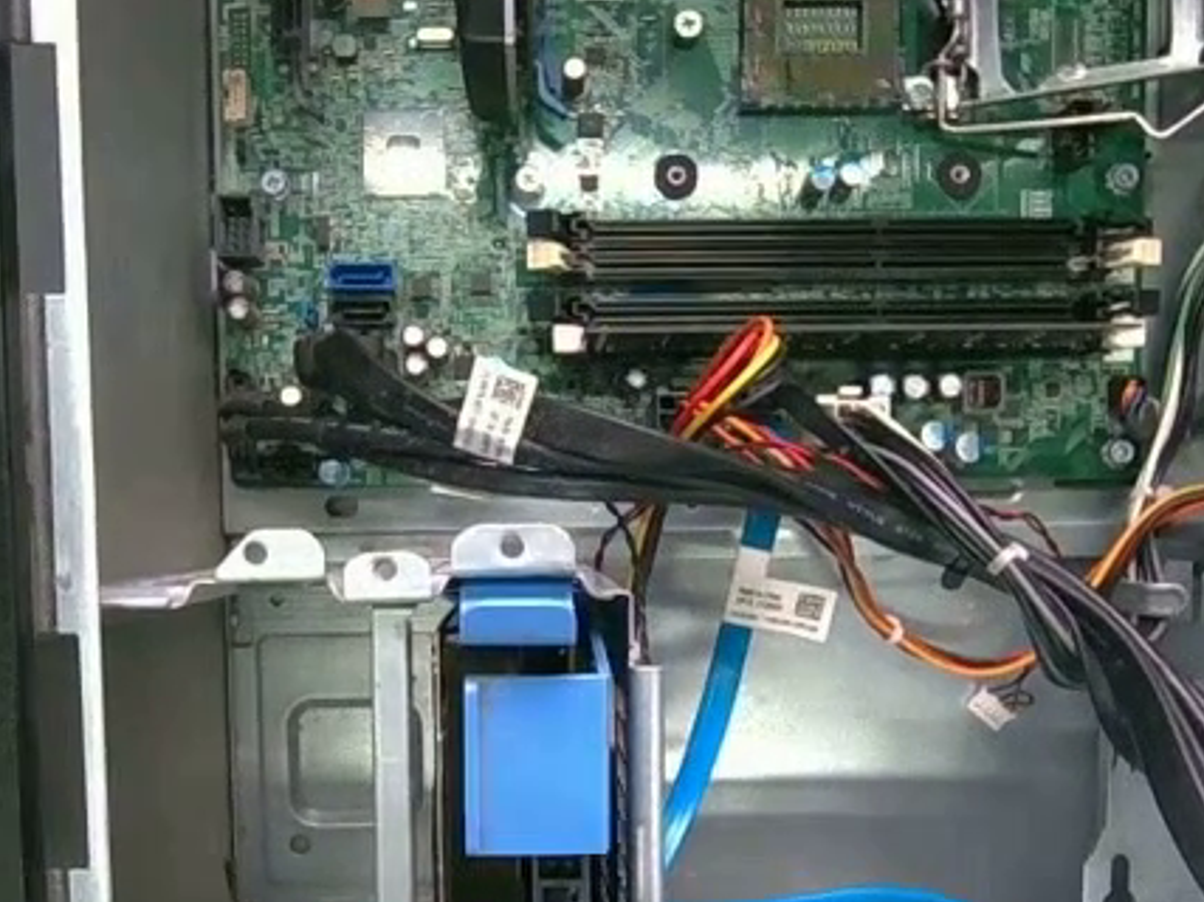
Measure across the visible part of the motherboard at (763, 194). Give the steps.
Physical size ≈ 24.4 cm
Opposite edges: (218, 194), (1146, 194)
Apparent size = 1146 − 218 = 928 px
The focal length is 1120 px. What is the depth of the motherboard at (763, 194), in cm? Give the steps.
Distance from the camera = focal length × physical size ÷ apparent size = 1120 × 24.4 ÷ 928 = 29.4 cm
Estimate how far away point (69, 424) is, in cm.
14.7
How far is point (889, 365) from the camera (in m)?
0.291
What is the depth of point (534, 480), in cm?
23.5
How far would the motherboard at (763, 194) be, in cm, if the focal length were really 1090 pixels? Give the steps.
Distance from the camera = focal length × physical size ÷ apparent size = 1090 × 24.4 ÷ 928 = 28.7 cm
